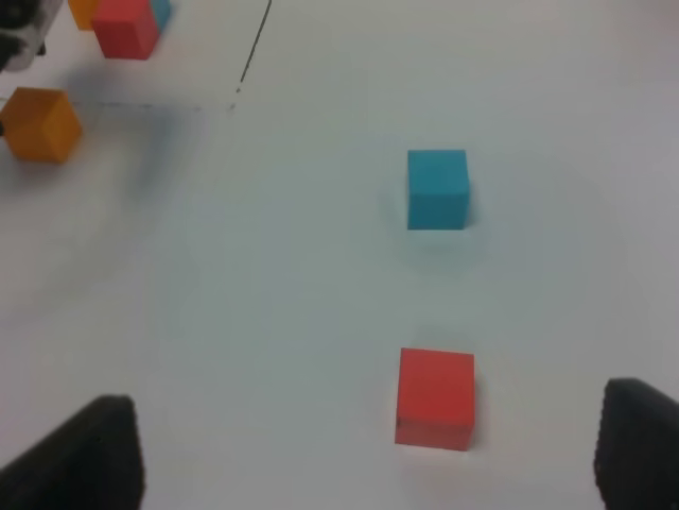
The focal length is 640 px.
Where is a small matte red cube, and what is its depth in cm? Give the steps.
Pixel: (435, 409)
Opposite edges: (433, 446), (440, 352)
Apparent size = √((440 − 433)² + (446 − 352)²) = 94 px
Physical size ≈ 5.0 cm
Depth = focal length × physical size / apparent size = 640 × 5.0 / 94 = 34.0 cm
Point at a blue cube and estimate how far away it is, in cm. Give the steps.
Pixel: (437, 172)
Opposite edges: (438, 151), (438, 230)
Apparent size = 230 − 151 = 79 px
Physical size ≈ 5.4 cm
Depth = focal length × physical size / apparent size = 640 × 5.4 / 79 = 43.7 cm
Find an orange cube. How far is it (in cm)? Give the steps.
Pixel: (38, 119)
Opposite edges: (38, 160), (43, 89)
Apparent size = √((43 − 38)² + (160 − 89)²) = 71 px
Physical size ≈ 5.2 cm
Depth = focal length × physical size / apparent size = 640 × 5.2 / 71 = 46.9 cm
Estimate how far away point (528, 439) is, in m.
0.357
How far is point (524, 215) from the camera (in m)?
0.458
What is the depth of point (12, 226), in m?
0.443
